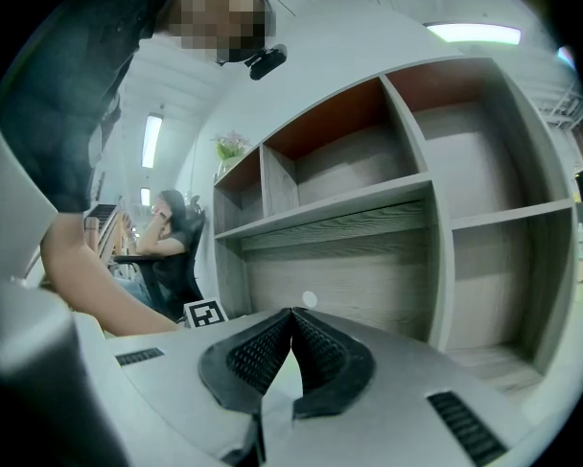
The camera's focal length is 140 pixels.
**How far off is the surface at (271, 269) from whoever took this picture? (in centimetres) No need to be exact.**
50 cm

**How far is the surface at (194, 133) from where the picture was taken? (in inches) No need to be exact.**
63 in

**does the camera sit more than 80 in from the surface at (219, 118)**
no

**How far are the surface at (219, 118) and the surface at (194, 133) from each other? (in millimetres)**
1069 mm

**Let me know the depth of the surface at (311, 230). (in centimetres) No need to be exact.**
38 cm

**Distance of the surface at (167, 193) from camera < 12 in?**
no

